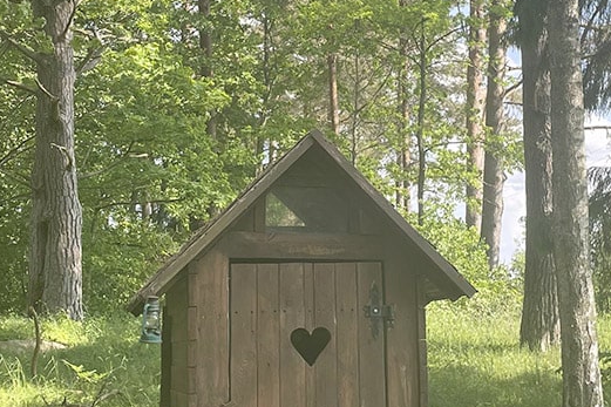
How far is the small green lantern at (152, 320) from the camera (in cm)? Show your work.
Edges: (151, 297), (151, 345)
Actual span: about 36.9 cm
Apparent span = 345 - 297 = 48 px
Focal length: about 940 px
Distance = focal length * actual span / apparent span = 940 * 36.9 / 48 = 722.6 cm
